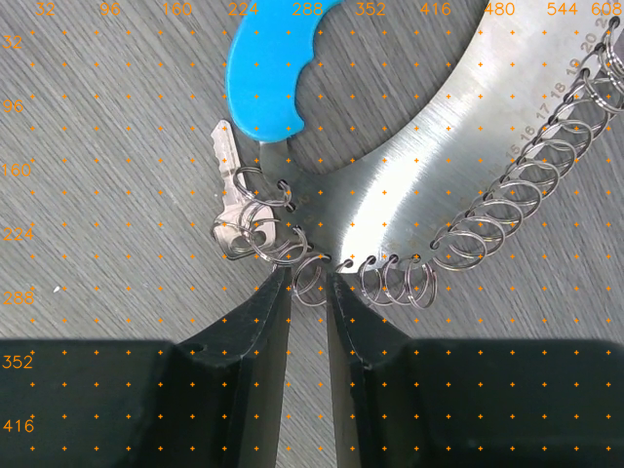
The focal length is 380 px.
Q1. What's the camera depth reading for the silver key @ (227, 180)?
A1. The depth is 149 millimeters.

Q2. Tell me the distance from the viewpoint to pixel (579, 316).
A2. It's about 185 millimeters away.

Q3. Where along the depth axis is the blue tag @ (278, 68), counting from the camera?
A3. I'd say 136 millimeters.

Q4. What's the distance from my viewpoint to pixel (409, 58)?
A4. 143 millimeters from the camera.

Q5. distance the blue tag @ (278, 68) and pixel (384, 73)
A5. Estimated: 40 millimeters.

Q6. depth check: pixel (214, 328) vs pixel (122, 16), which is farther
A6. Probably pixel (122, 16).

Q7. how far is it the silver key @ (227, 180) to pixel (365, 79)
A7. The distance is about 65 millimeters.

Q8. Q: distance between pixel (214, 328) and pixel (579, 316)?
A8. Just about 182 millimeters.

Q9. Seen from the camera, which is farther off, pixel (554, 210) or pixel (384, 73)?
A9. That's pixel (554, 210).

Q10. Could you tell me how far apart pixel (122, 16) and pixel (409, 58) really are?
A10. Approximately 103 millimeters.

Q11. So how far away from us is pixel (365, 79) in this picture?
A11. Estimated at 144 millimeters.

